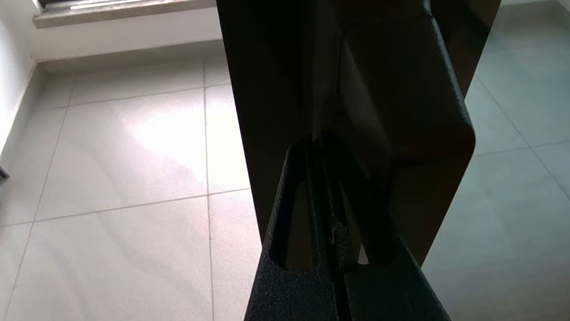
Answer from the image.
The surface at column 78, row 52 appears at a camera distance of 2.06m.
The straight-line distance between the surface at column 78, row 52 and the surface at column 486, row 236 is 2.07m.
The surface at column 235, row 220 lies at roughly 1.40m from the camera.
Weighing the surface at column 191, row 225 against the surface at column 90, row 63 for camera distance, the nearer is the surface at column 191, row 225.
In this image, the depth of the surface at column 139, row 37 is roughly 2.04m.
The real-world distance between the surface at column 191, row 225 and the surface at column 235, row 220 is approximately 0.16m.
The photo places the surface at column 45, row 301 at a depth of 1.25m.
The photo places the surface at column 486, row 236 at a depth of 1.30m.
